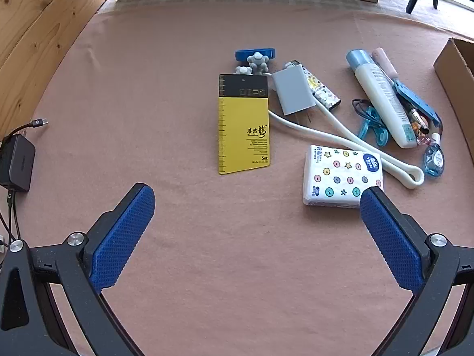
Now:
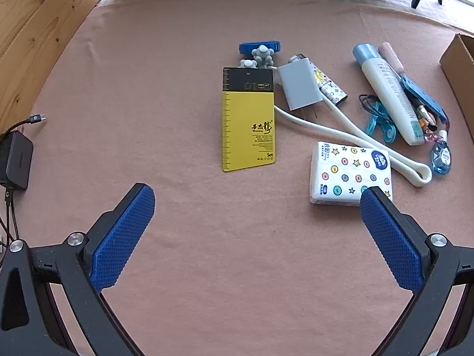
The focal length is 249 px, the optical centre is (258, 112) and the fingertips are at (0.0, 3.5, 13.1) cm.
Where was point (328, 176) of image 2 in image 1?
[320, 178]
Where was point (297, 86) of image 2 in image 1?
[291, 92]
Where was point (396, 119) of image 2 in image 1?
[388, 123]
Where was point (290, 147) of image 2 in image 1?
[283, 150]
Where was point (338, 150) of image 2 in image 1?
[331, 153]
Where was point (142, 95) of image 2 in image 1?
[140, 101]
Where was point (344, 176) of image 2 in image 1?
[336, 178]
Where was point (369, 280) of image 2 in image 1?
[361, 279]
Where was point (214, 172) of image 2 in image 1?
[210, 174]
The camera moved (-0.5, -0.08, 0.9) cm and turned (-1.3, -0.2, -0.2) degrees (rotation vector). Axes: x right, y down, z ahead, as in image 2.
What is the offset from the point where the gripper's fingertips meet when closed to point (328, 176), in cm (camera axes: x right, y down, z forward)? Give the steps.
Same point in image 1: (320, 178)
Lens distortion: small
With the camera's turn undone = (320, 178) rotated by (1.3, 0.2, 0.2) degrees = (320, 172)
Disparity in x = 320 - 328 = -8 px, too small to triangulate
Depth by eye ≈ 20.1 cm
Right of the camera ≈ 6.0 cm
Down from the camera ≈ 5.4 cm
From the fingertips = (right, down, depth) - fingertips = (6.0, 5.4, 20.1) - (0.0, 3.5, 13.1) = (6.0, 1.9, 7.0) cm
Between the fingers? no
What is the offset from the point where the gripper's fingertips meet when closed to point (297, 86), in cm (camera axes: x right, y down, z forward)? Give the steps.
Same point in image 1: (291, 92)
Lens distortion: small
With the camera's turn undone = (291, 92) rotated by (1.3, 0.2, 0.2) degrees = (292, 86)
Disparity in x = 292 - 297 = -5 px, too small to triangulate
Depth by eye ≈ 25.0 cm
Right of the camera = (x - centre x) × depth / focal length = (297 - 258) × 25.0 / 249 = 3.9 cm
Down from the camera = (y - centre y) × depth / focal length = (86 - 112) × 25.0 / 249 = -2.6 cm
From the fingertips = (right, down, depth) - fingertips = (3.9, -2.6, 25.0) - (0.0, 3.5, 13.1) = (3.9, -6.1, 11.9) cm
Between the fingers? no
